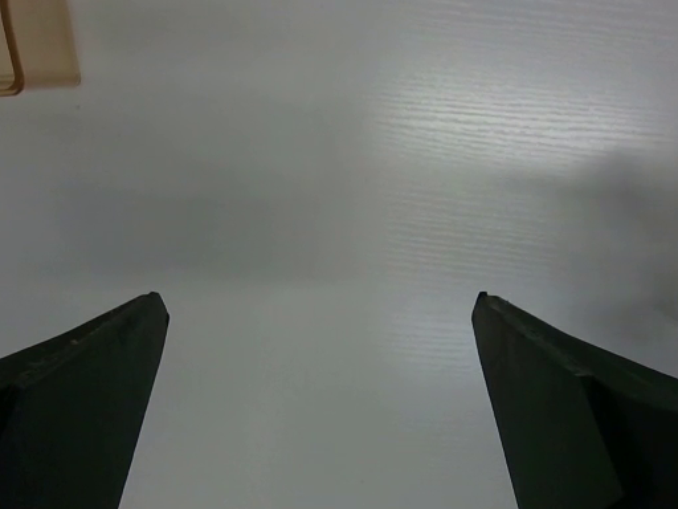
Nearer to camera: the point at column 469, row 427, or the point at column 444, row 76? Tell me briefly.
Pretty sure it's the point at column 444, row 76.
What's the camera's distance to the point at column 595, row 192? [centimetres] Tell me briefly.
I'd estimate 29.4 cm.
Distance from the point at column 150, row 248 to the point at column 595, row 192? [centimetres] Tell me briefly.
Best guess: 25.6 cm.
Where along the depth axis is the point at column 186, row 333, counting from the camera? [centimetres] Tell me briefly.
Maybe 31.3 cm.
Find the distance between the point at column 143, row 255 and the camera. [centimetres] Tell me briefly.
Maybe 29.7 cm.
What's the straight distance from the point at column 186, row 333 over to the point at column 444, row 76? [centimetres] Tell me briefly.
Looks like 20.9 cm.
what is distance of the point at column 171, row 379 to the camera
[centimetres] Tell me briefly.
I'd say 32.2 cm.
